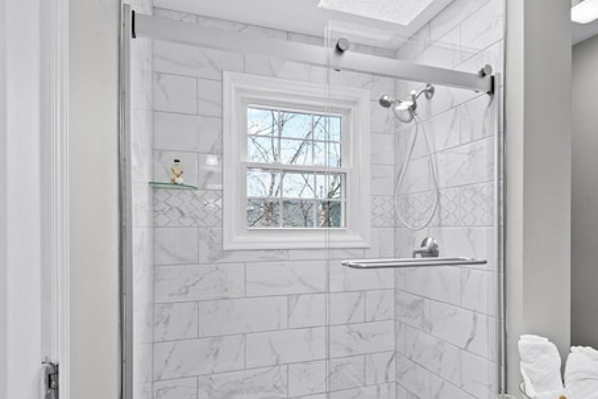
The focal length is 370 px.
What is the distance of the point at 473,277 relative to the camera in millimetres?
1679

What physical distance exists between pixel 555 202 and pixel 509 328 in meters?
0.64

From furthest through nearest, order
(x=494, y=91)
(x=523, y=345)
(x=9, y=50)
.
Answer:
(x=494, y=91)
(x=523, y=345)
(x=9, y=50)

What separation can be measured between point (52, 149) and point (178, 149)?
5.01 ft

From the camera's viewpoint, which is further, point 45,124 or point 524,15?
point 524,15

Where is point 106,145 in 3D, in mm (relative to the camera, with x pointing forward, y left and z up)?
(1173, 567, 156)

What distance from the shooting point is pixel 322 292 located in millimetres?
2384

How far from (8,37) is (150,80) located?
156 centimetres

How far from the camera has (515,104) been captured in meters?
1.68

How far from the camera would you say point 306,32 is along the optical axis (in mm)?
2571

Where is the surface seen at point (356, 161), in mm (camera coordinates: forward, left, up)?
(1644, -262, 165)

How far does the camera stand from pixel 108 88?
122cm

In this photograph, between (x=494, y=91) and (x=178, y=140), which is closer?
(x=494, y=91)

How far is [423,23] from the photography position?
2286mm

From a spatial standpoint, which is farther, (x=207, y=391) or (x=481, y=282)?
(x=207, y=391)

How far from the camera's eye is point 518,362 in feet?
5.14

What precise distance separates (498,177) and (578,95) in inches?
53.3

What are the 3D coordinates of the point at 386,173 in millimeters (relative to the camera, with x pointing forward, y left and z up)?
(1639, -399, 114)

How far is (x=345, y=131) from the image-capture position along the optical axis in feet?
5.41

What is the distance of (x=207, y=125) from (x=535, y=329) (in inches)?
81.1

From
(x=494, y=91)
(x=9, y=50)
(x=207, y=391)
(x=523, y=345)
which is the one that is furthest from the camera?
(x=207, y=391)

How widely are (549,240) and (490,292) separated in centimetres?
37

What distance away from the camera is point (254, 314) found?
2301 millimetres
